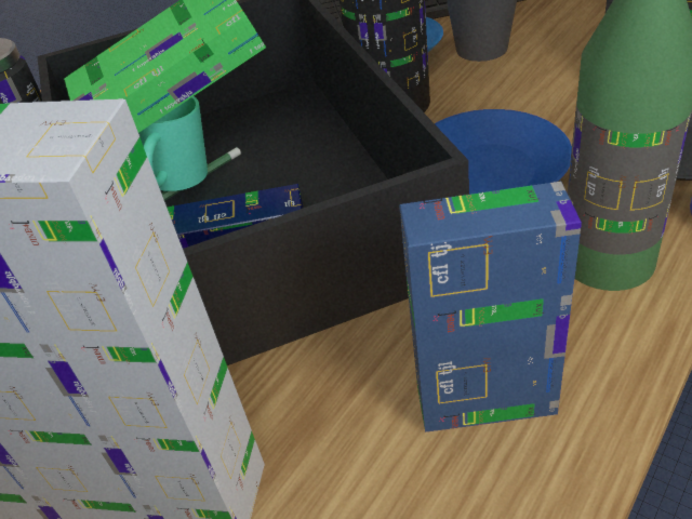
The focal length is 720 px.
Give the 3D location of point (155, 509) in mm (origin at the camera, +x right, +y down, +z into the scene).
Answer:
(-119, 156, 447)

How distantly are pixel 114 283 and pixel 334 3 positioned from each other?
813 mm

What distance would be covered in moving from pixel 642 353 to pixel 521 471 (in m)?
0.138

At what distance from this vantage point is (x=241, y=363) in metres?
0.574

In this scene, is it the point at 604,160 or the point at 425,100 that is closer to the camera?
the point at 604,160

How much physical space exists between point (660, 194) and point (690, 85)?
85 millimetres

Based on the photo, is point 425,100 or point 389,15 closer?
point 389,15

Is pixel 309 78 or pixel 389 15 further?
pixel 309 78

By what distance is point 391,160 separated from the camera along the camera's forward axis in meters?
0.687

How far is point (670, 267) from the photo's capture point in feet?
1.936

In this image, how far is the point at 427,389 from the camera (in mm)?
472

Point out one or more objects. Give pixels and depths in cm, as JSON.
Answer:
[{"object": "plate", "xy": [508, 148], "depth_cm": 73.2}, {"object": "box", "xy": [490, 302], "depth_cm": 42.0}, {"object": "mug", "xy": [176, 147], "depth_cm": 70.0}]

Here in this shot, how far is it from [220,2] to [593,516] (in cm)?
52.6

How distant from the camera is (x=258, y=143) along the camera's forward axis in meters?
0.801

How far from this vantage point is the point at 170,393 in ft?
1.159

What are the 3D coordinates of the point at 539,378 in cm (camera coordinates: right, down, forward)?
(12.7, 7.9, 47.3)

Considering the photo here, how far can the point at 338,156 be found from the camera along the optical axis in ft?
2.501

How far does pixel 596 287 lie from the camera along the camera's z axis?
582 millimetres
